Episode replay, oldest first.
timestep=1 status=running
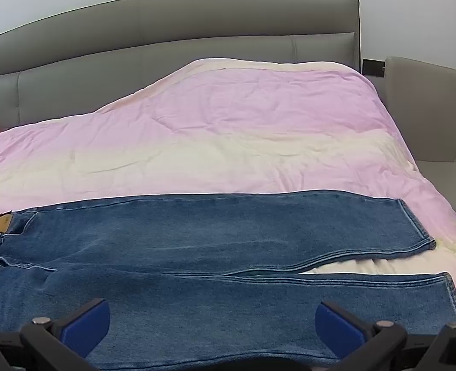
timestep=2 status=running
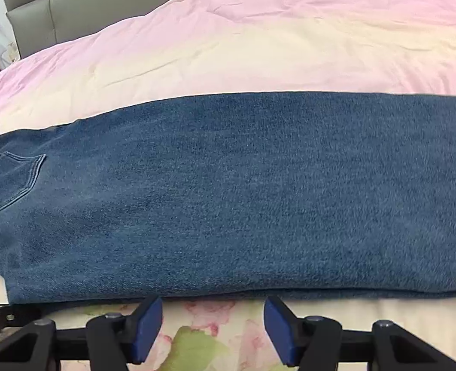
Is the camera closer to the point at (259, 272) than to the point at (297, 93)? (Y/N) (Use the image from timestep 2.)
Y
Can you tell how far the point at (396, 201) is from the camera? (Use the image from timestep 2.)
Around 23.3 centimeters.
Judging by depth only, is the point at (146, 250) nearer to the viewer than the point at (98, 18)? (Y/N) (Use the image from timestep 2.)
Y
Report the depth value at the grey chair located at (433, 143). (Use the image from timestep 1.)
121.0 centimeters, roughly.
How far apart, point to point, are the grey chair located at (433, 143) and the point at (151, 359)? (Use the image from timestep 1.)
roughly 137.2 centimeters
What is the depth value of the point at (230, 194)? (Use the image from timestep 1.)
70.8 centimeters or so.
